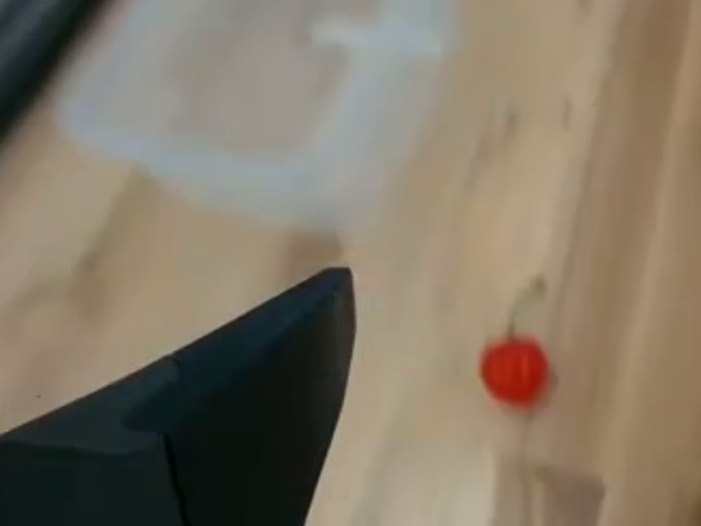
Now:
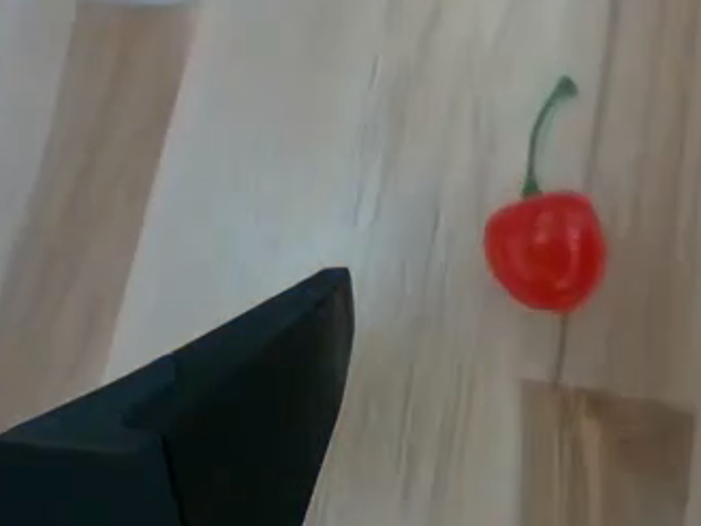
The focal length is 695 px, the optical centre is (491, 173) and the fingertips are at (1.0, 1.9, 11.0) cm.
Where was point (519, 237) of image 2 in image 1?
[497, 360]
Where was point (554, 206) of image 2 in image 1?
[518, 344]
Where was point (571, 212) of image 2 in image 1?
[527, 348]
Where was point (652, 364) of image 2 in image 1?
[580, 452]
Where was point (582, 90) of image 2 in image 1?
[549, 288]
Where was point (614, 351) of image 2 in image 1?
[557, 441]
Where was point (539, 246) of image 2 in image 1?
[507, 366]
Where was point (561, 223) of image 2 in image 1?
[520, 353]
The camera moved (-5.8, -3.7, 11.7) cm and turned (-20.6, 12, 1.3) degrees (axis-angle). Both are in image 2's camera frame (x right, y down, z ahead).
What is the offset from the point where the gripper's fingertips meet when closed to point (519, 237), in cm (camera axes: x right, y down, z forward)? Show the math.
In image 1: (497, 360)
Lens distortion: small
Corrected for the turn = (497, 360) rotated by (20.6, -12, -1.3) degrees = (351, 107)
Shift in x = 351 - 519 = -168 px
Pixels from centre = 351 - 491 = -140 px
Depth = (focal length * move right - pixels from centre * move ahead) / shift = (695 * (-5.8) - (-140) * 11.7) / (-168) = (-4031 - (-1638)) / (-168) = -2393 / (-168) = 14.2 cm
Right of the camera = (x - centre x) * depth / focal length = (519 - 491) * 14.2 / 695 = 0.6 cm
Down from the camera = (y - centre y) * depth / focal length = (237 - 173) * 14.2 / 695 = 1.3 cm
From the fingertips = (right, down, depth) - fingertips = (0.6, 1.3, 14.2) - (1.0, 1.9, 11.0) = (-0.4, -0.6, 3.2) cm
Between the fingers? no
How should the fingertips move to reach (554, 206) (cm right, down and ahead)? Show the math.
In image 1: (518, 344)
Lens distortion: small
Corrected for the turn = (518, 344) rotated by (20.6, -12, -1.3) degrees = (372, 91)
Shift in x = 372 - 554 = -182 px
Pixels from centre = 372 - 491 = -119 px
Depth = (focal length * move right - pixels from centre * move ahead) / shift = (695 * (-5.8) - (-119) * 11.7) / (-182) = (-4031 - (-1392.3)) / (-182) = -2638.7 / (-182) = 14.5 cm
Right of the camera = (x - centre x) * depth / focal length = (554 - 491) * 14.5 / 695 = 1.3 cm
Down from the camera = (y - centre y) * depth / focal length = (206 - 173) * 14.5 / 695 = 0.7 cm
From the fingertips = (right, down, depth) - fingertips = (1.3, 0.7, 14.5) - (1.0, 1.9, 11.0) = (0.3, -1.2, 3.5) cm
Between the fingers? no
